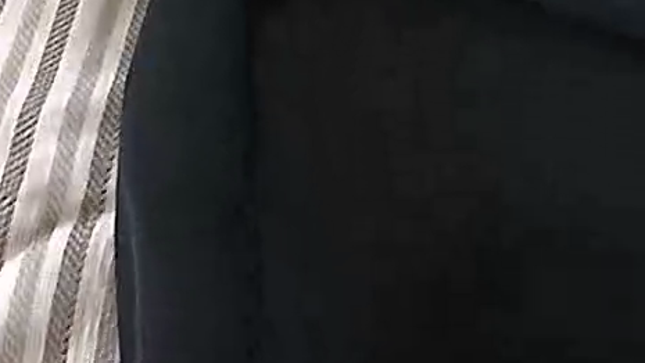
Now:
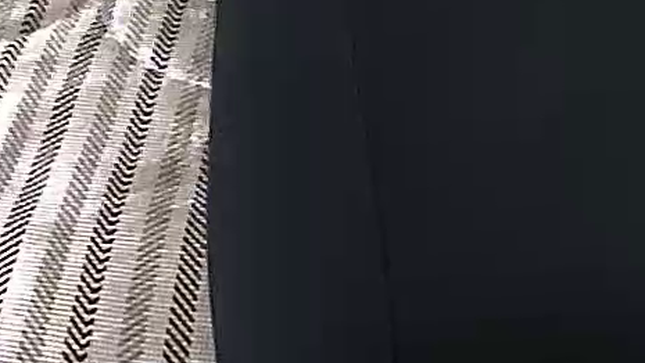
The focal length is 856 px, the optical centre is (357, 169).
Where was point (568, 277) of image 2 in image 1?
out of view
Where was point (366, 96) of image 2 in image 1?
out of view
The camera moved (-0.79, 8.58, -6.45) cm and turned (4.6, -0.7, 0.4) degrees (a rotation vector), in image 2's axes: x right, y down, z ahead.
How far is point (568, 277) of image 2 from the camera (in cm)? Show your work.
Same point in image 1: out of view, so can't triangulate
Depth ≈ 14.6 cm
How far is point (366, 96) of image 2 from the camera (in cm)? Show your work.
Same point in image 1: out of view, so can't triangulate
Depth ≈ 16.6 cm
